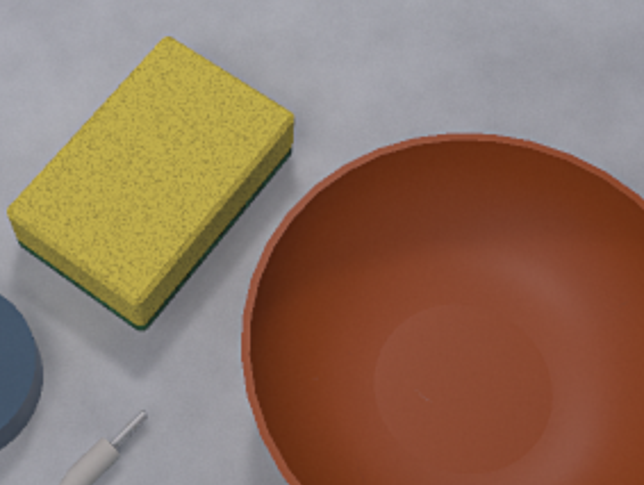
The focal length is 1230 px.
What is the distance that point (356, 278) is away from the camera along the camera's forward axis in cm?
48.0

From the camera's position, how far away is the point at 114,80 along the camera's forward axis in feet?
1.724

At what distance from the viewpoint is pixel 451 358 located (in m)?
0.477

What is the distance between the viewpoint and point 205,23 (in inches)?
21.27

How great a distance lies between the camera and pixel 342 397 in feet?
1.530

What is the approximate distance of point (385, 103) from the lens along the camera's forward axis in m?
0.527

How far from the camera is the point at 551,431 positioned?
467mm

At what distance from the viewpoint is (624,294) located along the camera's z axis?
47.4 cm

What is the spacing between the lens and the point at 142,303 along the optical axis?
17.86 inches
